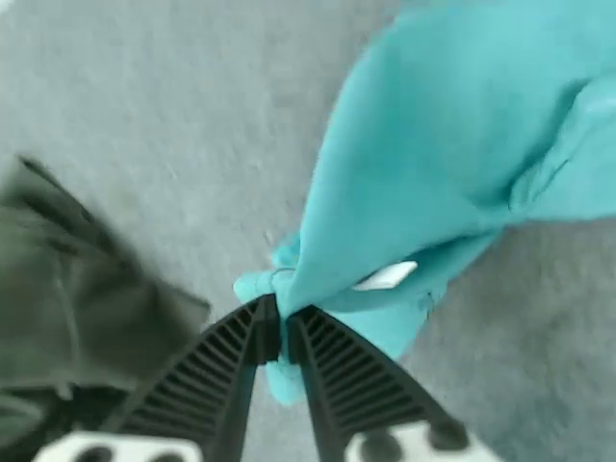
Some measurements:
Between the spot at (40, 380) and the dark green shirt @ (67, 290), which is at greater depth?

I think the dark green shirt @ (67, 290).

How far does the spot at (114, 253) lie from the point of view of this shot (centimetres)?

Close to 31.7cm.

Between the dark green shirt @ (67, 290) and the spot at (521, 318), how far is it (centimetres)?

I get 26.8cm.

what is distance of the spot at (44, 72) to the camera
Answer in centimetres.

Its depth is about 34.3cm.

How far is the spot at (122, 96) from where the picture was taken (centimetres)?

The camera is 32.6cm from the spot at (122, 96).

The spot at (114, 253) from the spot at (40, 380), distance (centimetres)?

Roughly 11.5cm.

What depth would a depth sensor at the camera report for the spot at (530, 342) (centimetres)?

I'd say 25.5cm.

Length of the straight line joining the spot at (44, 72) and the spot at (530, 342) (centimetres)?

Somewhere around 39.7cm.

